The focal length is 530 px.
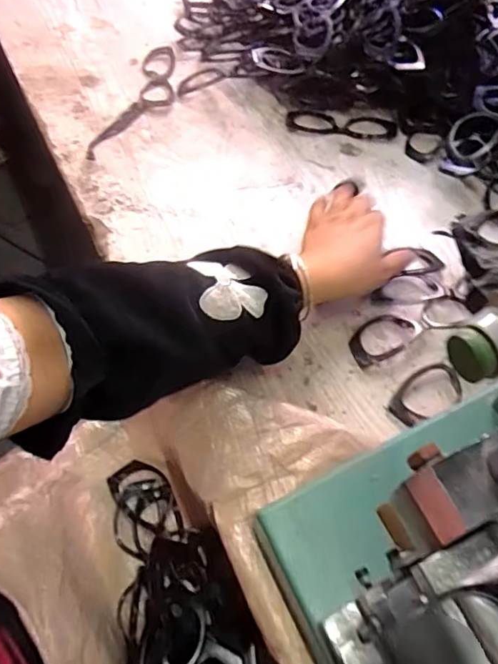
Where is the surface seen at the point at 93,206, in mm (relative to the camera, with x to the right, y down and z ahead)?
(-176, -148, 610)

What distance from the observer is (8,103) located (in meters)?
1.545

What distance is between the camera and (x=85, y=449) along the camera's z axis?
0.543 metres

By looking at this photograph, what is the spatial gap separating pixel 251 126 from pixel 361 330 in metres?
0.355

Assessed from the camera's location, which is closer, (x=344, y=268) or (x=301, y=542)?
(x=301, y=542)

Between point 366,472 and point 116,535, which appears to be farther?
point 116,535

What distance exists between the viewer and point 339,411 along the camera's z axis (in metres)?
0.479

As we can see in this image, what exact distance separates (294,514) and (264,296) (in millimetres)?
162

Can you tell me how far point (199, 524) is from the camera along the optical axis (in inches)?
20.48

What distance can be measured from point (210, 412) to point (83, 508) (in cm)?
16.2

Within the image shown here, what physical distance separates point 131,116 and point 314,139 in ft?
0.821

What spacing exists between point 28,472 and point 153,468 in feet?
0.417

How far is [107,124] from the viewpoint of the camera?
0.697 meters

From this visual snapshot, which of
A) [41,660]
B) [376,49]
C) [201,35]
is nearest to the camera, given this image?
[41,660]

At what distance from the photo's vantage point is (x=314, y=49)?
64.4 centimetres

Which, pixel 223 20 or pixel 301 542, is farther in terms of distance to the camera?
pixel 223 20

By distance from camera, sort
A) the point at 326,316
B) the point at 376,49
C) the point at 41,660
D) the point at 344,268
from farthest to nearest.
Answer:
the point at 376,49
the point at 326,316
the point at 344,268
the point at 41,660

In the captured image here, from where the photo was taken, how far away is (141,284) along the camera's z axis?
359 mm

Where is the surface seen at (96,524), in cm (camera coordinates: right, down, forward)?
(-13.8, 17.3, 51.4)

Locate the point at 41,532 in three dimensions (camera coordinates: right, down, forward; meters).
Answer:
(-0.154, 0.147, 0.420)

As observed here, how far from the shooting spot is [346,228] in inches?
20.13

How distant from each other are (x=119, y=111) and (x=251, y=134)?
7.18 inches

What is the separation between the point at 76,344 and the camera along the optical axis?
0.342 metres
